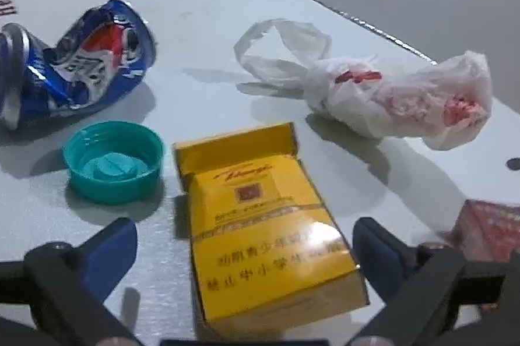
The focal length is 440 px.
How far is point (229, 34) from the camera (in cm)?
39.2
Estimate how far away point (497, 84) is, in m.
0.833
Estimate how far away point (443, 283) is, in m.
0.074
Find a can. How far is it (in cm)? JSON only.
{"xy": [101, 58], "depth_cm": 23.2}
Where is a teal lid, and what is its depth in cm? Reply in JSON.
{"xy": [114, 158], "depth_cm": 21.6}
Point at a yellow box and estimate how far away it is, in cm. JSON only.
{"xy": [273, 261], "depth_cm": 14.1}
